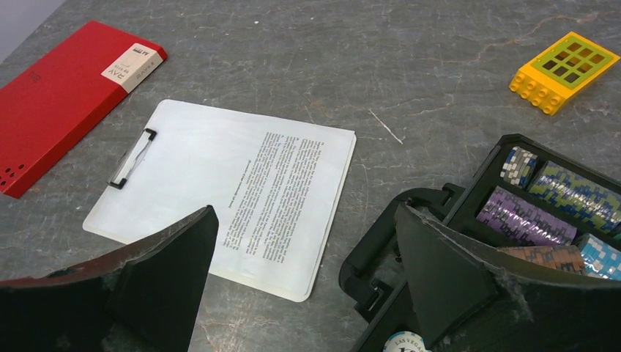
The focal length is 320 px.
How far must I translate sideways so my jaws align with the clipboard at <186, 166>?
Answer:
16.3 cm to the left
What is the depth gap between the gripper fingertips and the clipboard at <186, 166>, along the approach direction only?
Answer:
~19.7 cm
